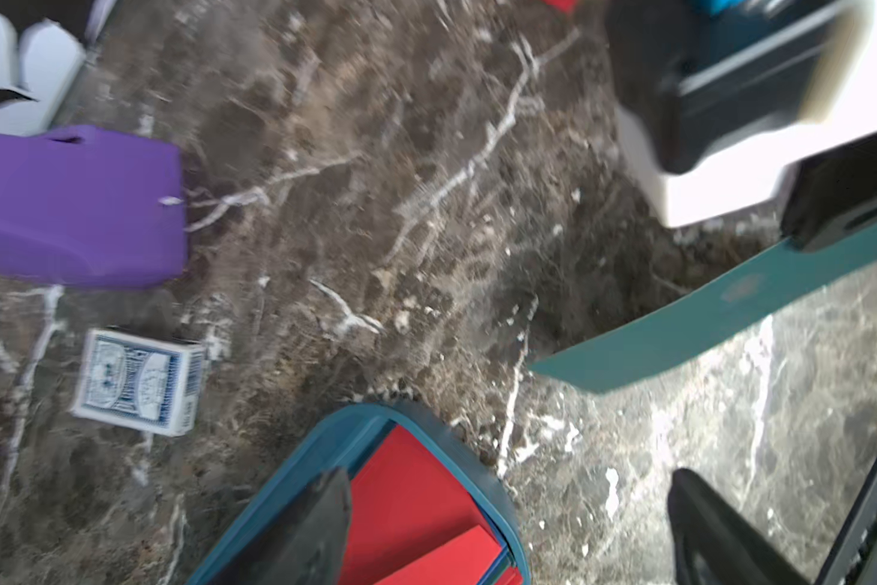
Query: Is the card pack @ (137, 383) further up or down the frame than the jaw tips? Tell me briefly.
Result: In the frame, the card pack @ (137, 383) appears further up.
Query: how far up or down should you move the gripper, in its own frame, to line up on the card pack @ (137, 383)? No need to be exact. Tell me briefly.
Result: You'd move 5 inches down.
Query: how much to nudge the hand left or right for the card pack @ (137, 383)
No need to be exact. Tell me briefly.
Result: 11 inches left, roughly.
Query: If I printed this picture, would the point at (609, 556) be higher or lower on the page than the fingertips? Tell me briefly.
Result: The point at (609, 556) is lower in the picture.
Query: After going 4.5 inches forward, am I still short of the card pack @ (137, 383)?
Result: yes
